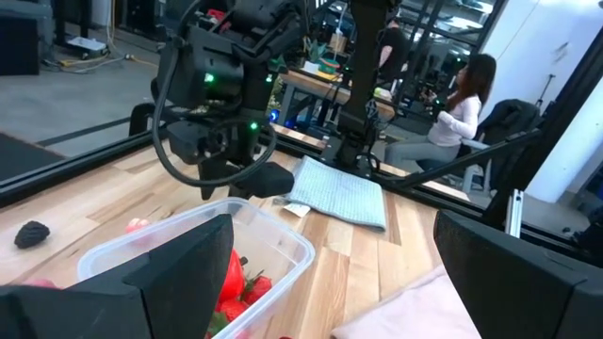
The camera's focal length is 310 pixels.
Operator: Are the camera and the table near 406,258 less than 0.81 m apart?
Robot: yes
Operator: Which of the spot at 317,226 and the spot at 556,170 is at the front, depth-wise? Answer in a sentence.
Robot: The spot at 317,226 is closer.
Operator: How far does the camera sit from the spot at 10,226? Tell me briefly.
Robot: 0.315 m or so.
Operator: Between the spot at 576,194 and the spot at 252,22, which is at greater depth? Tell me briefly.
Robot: Probably the spot at 576,194.
